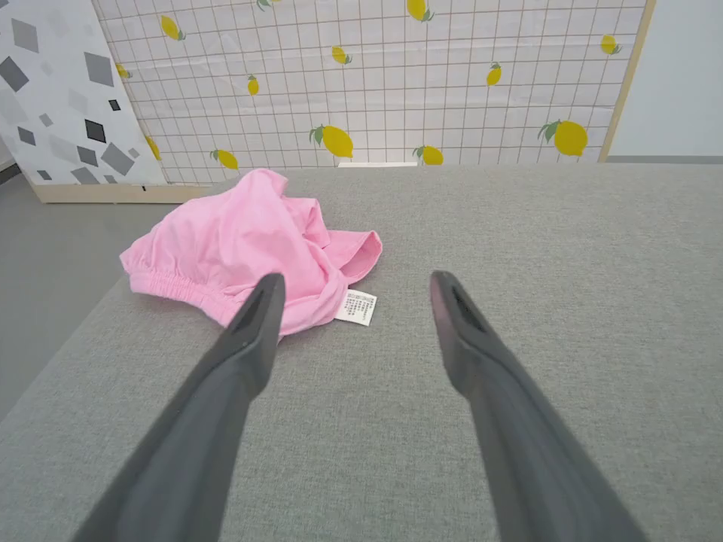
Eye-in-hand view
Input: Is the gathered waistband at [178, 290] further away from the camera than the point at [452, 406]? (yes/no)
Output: yes
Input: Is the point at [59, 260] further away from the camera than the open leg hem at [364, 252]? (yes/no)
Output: yes
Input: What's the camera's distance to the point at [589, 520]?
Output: approx. 0.051 meters
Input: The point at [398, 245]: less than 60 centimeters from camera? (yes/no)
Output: yes
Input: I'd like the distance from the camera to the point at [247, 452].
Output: approx. 0.220 meters
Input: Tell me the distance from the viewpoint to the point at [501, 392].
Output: approx. 0.072 meters
